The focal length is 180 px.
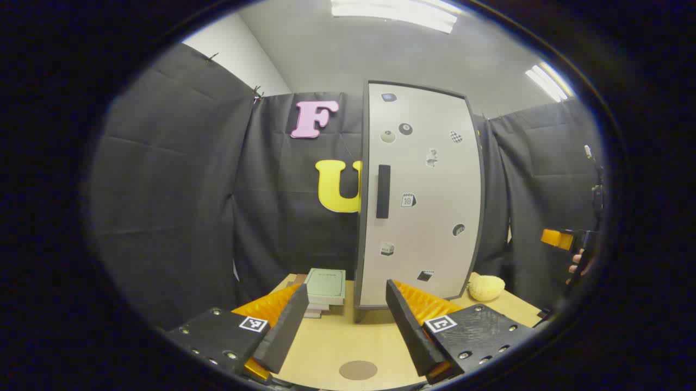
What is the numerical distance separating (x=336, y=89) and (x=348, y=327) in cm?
297.5

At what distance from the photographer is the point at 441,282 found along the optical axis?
0.420 m

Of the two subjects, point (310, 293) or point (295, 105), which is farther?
point (295, 105)

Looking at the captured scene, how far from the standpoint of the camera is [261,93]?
108.2 centimetres

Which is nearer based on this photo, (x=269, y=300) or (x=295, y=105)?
(x=269, y=300)

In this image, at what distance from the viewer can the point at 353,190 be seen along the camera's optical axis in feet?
2.960

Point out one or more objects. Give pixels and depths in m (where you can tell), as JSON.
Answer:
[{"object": "stacked books", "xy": [325, 288], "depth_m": 0.602}, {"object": "wooden table", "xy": [337, 342]}]

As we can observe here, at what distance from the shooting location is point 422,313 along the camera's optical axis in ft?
0.268

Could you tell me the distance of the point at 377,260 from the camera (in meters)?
0.435

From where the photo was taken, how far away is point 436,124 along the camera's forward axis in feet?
1.430

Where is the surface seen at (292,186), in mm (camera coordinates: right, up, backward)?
(-297, 78, -914)

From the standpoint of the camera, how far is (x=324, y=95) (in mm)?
989

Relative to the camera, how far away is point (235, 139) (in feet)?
2.877

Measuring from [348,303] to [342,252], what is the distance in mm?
318

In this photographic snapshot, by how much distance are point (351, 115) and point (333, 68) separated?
5.691ft

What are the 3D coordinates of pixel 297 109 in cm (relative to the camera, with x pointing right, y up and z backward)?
(-32.8, 67.1, -97.7)

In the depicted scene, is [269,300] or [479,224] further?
[479,224]

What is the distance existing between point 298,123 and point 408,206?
904 millimetres
